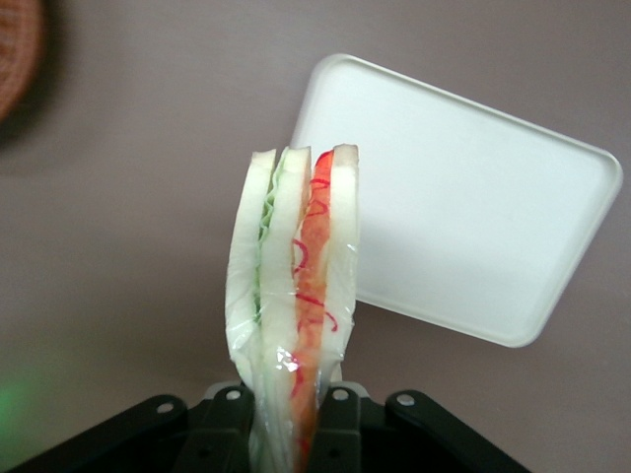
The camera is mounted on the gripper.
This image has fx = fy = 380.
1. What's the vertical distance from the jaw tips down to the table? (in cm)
31.4 centimeters.
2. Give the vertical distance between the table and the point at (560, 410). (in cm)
0.0 centimeters.
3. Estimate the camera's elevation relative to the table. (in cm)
45.8 centimeters.
